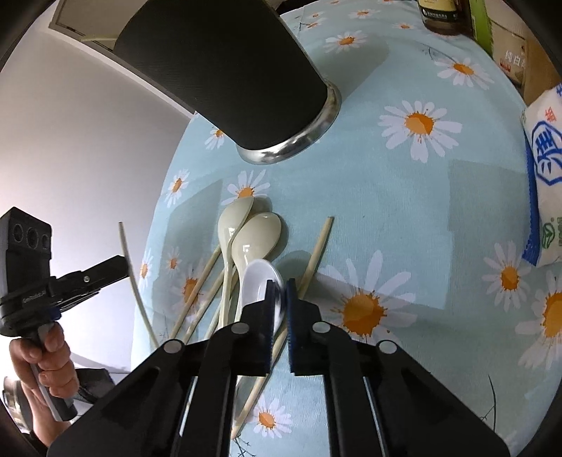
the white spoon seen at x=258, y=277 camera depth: 134mm
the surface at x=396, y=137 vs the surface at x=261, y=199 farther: the surface at x=261, y=199
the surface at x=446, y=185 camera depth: 96mm
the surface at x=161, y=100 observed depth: 1216mm
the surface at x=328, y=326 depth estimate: 79mm
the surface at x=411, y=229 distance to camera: 104mm
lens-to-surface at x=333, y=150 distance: 149mm
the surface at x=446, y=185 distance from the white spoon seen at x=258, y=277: 131mm
